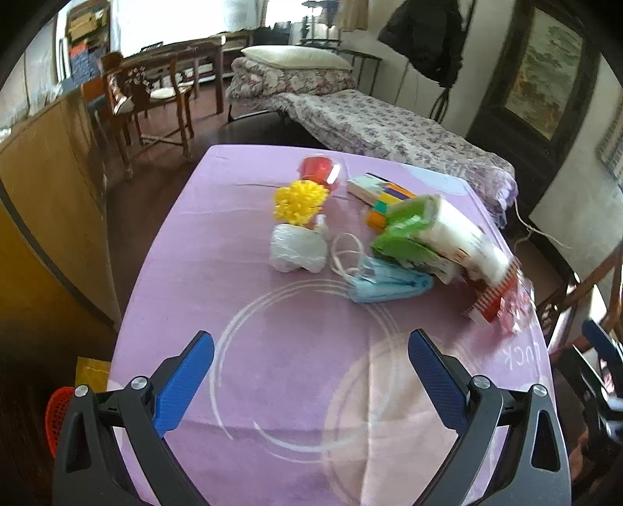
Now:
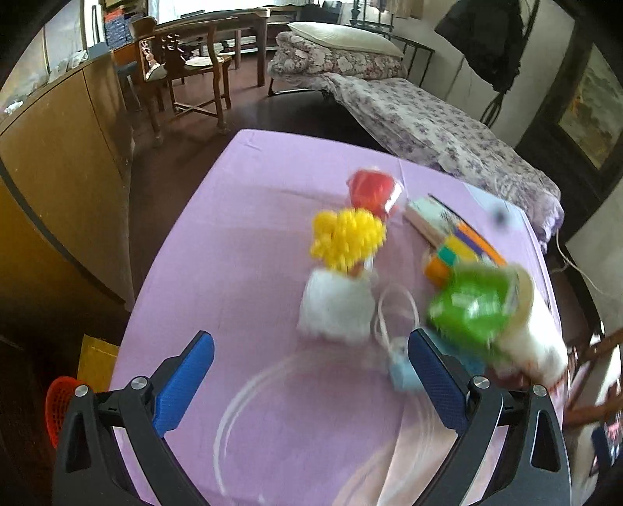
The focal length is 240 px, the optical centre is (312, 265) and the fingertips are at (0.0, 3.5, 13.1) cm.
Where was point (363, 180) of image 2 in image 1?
[308, 164]
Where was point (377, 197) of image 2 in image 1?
[320, 173]
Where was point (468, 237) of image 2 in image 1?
[396, 192]
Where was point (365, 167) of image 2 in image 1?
[310, 156]
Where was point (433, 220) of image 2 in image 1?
[369, 188]
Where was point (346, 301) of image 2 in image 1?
[304, 241]
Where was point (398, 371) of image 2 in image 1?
[354, 287]
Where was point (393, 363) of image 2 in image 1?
[350, 284]
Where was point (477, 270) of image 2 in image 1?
[402, 207]
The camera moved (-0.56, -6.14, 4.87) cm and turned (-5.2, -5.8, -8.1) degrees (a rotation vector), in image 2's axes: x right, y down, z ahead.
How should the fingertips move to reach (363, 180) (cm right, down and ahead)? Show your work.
Match in image 1: (308, 164)
Lens distortion: too large to triangulate
Depth by eye: about 18.7 cm
Right of the camera: about 4.2 cm
Down from the camera: about -7.0 cm
From the fingertips = (right, down, depth) - fingertips = (4.2, -7.0, 18.7) - (0.0, 3.5, 13.1) = (4.2, -10.5, 5.6) cm
Between the fingers? no
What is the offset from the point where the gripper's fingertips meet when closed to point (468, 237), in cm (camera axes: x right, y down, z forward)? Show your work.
Match in image 1: (396, 192)
Lens distortion: large, but it mostly cancels out here
Without the rotation = (396, 192) rotated by (5.2, 5.8, 8.1) degrees = (439, 179)
Shift in y = 179 - 237 = -58 px
Pixels from centre = 179 - 265 = -86 px
Depth = (focal length * move down - pixels from centre * move ahead) / shift = (240 * (-6.14) - (-86) * 4.87) / (-58) = (-1473.6 - (-418.82)) / (-58) = -1054.78 / (-58) = 18.2 cm
Right of the camera: about 14.0 cm
Down from the camera: about -2.5 cm
From the fingertips = (right, down, depth) - fingertips = (14.0, -2.5, 18.2) - (0.0, 3.5, 13.1) = (14.0, -6.0, 5.1) cm
Between the fingers? no
